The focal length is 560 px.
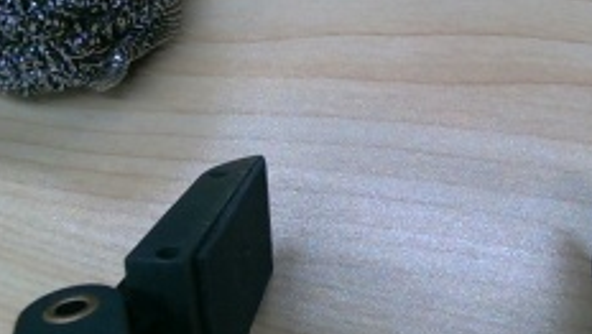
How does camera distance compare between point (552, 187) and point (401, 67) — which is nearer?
point (552, 187)

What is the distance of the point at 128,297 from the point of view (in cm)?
6.9

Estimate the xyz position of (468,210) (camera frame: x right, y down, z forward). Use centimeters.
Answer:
(3.5, 0.9, 10.7)

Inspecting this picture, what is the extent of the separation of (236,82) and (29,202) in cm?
4.9

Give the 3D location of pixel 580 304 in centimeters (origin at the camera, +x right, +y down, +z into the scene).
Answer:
(5.2, 2.5, 9.4)

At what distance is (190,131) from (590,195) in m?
0.086

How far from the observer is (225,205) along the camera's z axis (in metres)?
0.079

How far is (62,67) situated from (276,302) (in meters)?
0.064

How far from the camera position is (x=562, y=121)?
11.4cm

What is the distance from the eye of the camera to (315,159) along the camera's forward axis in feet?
0.390

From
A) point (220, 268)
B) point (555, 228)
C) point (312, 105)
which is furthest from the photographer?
point (312, 105)

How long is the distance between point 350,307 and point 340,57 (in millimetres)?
60

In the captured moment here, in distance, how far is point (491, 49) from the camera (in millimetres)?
127

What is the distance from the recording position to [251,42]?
0.454ft

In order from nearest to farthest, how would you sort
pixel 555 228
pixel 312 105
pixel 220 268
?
pixel 220 268 → pixel 555 228 → pixel 312 105

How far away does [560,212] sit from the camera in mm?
103

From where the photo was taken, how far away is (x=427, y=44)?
13.0 cm

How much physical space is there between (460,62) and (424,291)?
5.6 cm

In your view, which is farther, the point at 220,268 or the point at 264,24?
the point at 264,24

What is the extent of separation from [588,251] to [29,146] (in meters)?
0.119

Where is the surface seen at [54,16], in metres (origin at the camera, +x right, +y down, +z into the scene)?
(-0.044, -0.028, 0.112)

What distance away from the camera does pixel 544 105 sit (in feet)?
0.383

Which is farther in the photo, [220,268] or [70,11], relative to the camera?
[70,11]
